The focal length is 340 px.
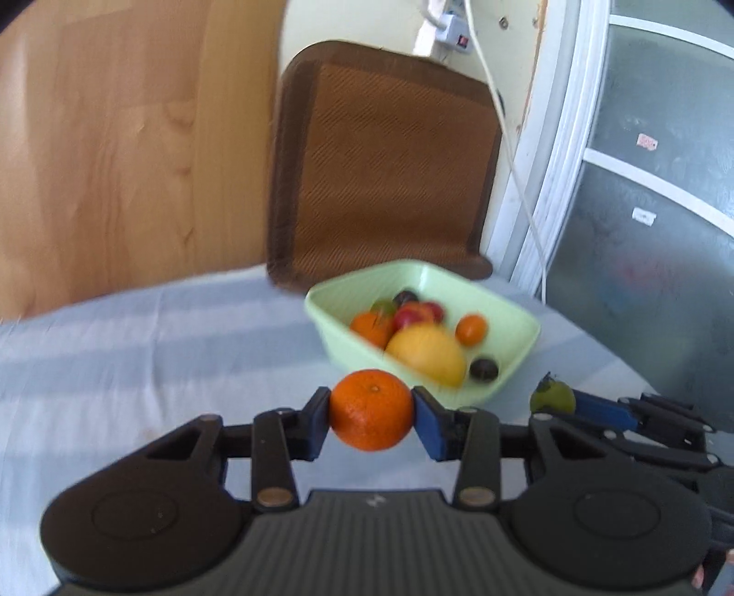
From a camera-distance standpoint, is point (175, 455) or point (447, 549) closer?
point (447, 549)

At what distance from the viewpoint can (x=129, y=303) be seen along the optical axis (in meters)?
0.324

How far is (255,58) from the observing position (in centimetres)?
27.9

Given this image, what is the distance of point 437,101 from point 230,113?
0.269m

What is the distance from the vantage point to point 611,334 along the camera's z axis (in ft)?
1.578

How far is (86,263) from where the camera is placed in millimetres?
296

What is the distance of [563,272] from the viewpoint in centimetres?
54.9

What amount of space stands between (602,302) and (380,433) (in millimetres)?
530

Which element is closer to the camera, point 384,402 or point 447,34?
point 384,402

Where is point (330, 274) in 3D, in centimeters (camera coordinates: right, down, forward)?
(-6.0, -5.3, 45.0)

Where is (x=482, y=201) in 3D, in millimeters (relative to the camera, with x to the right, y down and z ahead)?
(189, -200, 562)

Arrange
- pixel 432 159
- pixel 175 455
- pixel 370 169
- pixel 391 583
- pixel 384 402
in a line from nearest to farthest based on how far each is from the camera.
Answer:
pixel 391 583 → pixel 175 455 → pixel 384 402 → pixel 370 169 → pixel 432 159

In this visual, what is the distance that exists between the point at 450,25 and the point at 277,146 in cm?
25.6

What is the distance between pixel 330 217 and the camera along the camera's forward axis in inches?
16.94

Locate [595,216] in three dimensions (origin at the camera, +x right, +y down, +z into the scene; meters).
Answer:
(0.365, -0.164, 0.466)

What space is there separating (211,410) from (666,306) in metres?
0.593

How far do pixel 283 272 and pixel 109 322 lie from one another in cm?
23.1

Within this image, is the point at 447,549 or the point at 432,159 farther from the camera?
the point at 432,159

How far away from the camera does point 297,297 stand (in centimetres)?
39.1

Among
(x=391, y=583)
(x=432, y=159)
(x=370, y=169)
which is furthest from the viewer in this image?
(x=432, y=159)

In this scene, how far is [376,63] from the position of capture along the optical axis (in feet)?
1.064

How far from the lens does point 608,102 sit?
381 millimetres

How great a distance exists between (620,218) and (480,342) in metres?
0.344
